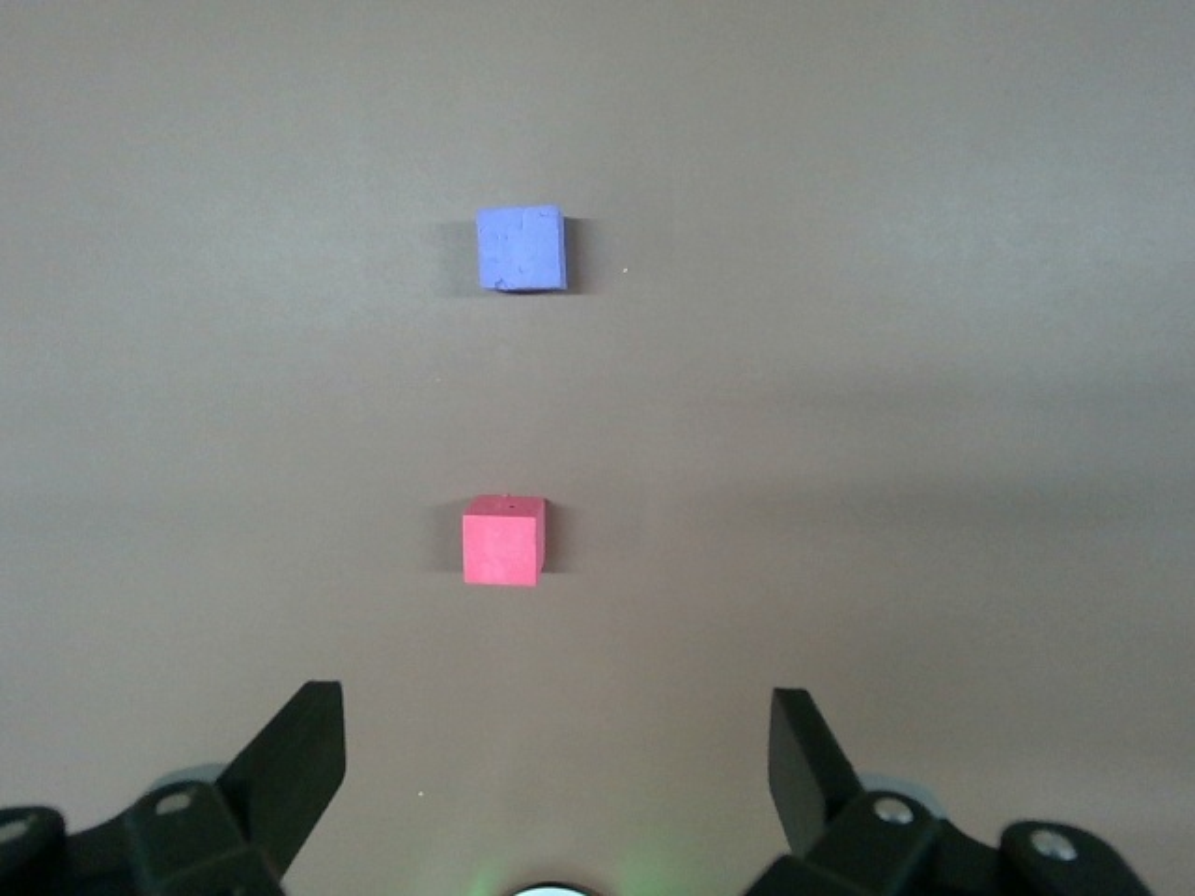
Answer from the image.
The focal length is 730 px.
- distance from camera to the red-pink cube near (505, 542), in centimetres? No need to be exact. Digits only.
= 59
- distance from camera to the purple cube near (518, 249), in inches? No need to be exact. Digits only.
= 21
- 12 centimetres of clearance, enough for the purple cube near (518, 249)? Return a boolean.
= true
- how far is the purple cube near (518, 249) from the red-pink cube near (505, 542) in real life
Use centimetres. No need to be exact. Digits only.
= 23
